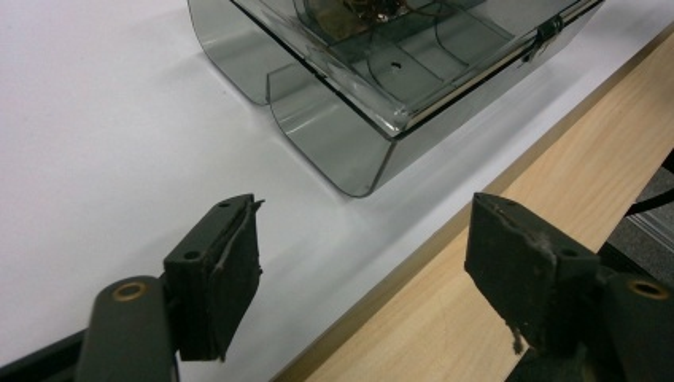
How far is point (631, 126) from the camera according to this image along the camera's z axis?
228 mm

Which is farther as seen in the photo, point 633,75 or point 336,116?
point 633,75

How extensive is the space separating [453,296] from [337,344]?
0.06 metres

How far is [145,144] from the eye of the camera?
14.0 centimetres

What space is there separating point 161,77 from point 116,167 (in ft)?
0.17

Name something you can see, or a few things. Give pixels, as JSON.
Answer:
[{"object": "box", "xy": [382, 88]}]

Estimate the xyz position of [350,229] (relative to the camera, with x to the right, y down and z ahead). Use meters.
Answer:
(0.005, 0.015, 0.134)

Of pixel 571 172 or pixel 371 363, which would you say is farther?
pixel 571 172

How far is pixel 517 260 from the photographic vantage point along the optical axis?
0.229ft

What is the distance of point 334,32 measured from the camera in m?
0.18

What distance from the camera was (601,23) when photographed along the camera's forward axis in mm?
266

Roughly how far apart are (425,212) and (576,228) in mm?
96

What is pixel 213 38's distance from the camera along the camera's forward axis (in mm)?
154

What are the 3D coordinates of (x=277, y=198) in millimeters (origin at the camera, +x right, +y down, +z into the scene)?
(-24, 3, 136)

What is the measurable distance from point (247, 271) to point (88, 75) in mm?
134

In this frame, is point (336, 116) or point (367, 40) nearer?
point (336, 116)

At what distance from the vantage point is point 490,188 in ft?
0.54

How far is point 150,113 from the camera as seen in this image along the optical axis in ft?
0.49
